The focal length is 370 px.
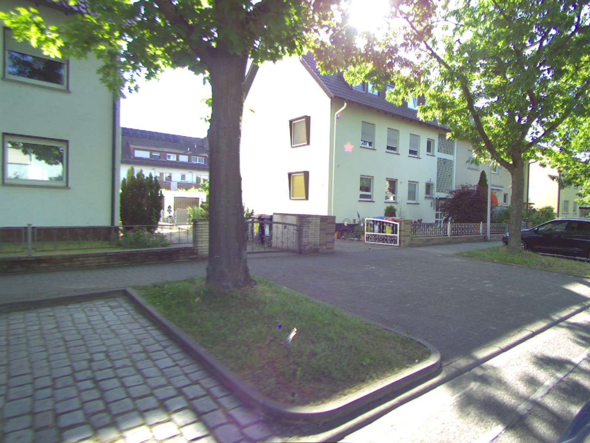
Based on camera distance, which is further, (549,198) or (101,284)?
(549,198)

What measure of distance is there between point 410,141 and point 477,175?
27.4 feet

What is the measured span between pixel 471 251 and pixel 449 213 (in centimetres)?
857

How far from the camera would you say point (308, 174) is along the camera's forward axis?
62.5 feet

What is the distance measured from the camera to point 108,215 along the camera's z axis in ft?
39.9

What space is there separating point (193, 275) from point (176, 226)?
7.83 feet

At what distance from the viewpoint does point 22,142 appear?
36.0ft

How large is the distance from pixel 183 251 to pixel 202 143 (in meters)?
53.9

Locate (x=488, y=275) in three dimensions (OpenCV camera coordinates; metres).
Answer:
(4.69, 1.25, 8.71)

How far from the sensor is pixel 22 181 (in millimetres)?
10857

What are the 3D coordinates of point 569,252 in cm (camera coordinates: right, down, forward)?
(974, 107, 1264)

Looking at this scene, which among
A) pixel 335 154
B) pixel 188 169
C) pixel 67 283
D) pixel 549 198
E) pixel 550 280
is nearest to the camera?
pixel 67 283

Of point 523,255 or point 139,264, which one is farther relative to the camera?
point 523,255

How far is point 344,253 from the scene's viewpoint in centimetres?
1109

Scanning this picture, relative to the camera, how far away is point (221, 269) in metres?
5.61

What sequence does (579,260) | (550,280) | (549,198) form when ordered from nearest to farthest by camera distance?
(550,280) → (579,260) → (549,198)

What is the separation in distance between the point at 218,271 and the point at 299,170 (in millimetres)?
14139

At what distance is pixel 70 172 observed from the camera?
451 inches

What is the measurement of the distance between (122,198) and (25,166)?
107 inches

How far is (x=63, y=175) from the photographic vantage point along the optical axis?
11.5 m

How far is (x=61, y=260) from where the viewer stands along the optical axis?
7172 millimetres

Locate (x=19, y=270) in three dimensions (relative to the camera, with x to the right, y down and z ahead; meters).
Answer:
(-4.94, 0.84, 6.79)

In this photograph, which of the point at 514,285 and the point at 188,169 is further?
the point at 188,169
